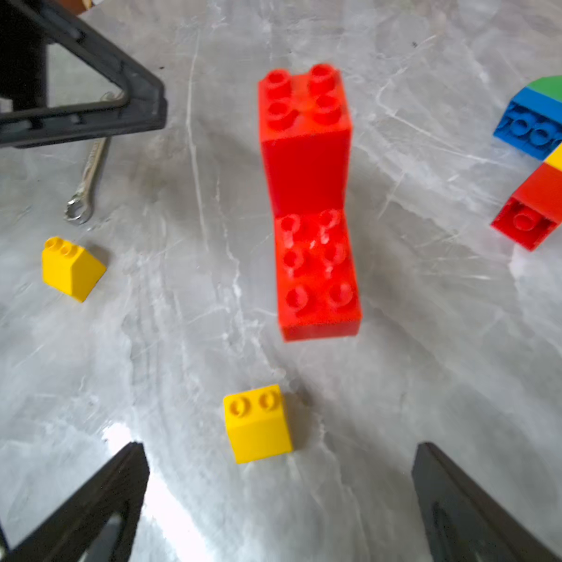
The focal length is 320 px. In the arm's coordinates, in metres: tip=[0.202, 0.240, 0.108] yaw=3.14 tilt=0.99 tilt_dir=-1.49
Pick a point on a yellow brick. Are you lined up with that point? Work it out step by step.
Yellow brick: pixel (257, 427)
Spot straight below the gripper: (301, 467)
Error right in the picture ≈ -0.021 m
Error up in the picture ≈ 0.016 m
Picture right, in the arm's axes = (cos(yaw), sin(yaw)) = (cos(3.14), sin(3.14)) = (-1.000, 0.002)
Picture up, in the arm's axes = (-sin(yaw), cos(yaw)) = (-0.002, -1.000)
Move = error right × picture right + error up × picture up = -0.021 × (-1.000, 0.002) + 0.016 × (-0.002, -1.000) = (0.021, -0.016) m
Goal = tip + move = (0.202, 0.240) + (0.021, -0.016) = (0.223, 0.224) m
Length of the move = √(0.021² + (-0.016)²) = 0.026 m
Lined up (within 0.02 m)? 0.026 ≥ 0.02, so no
